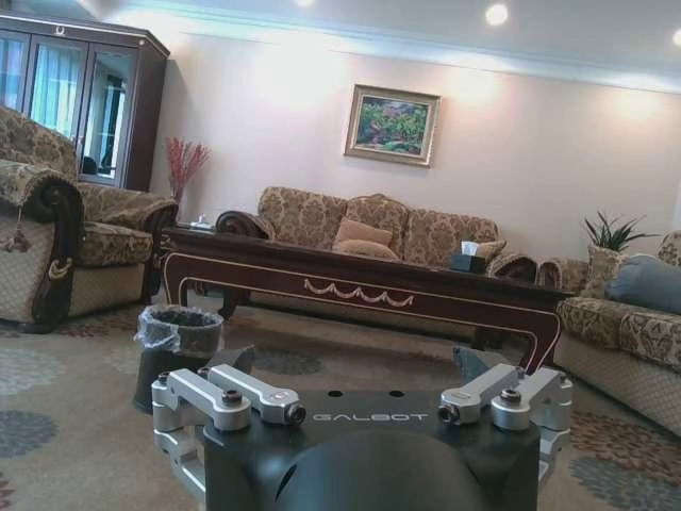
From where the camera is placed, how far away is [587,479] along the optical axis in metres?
1.19

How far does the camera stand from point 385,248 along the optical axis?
3.03 metres

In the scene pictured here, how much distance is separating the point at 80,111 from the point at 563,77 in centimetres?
433.8

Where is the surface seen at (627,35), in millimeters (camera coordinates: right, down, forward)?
(2359, -1802, 3333)

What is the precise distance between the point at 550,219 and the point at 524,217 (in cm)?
23.9

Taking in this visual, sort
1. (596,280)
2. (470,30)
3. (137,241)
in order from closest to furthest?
(137,241) → (596,280) → (470,30)

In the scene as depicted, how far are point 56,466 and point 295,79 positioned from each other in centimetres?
371.8

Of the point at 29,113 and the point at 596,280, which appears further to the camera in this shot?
the point at 29,113

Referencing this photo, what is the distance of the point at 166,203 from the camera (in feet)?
8.18

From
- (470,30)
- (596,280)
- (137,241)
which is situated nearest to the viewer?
(137,241)

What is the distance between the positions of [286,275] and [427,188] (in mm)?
2448

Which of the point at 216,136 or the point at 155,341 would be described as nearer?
the point at 155,341

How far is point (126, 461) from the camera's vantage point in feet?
3.10

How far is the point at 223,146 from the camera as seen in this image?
3.98m

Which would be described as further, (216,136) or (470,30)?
(216,136)

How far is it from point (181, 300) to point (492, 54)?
11.683 feet

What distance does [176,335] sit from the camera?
115.7 centimetres

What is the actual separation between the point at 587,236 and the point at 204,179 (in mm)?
3601

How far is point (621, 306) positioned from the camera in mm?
2051

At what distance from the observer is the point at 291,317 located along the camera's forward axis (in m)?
2.89

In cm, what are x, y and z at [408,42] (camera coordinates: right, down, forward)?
(67.5, -201.0, 384.0)

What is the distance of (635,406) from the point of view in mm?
1786

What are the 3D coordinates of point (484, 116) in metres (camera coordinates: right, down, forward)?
(1.372, -1.305, 3.808)
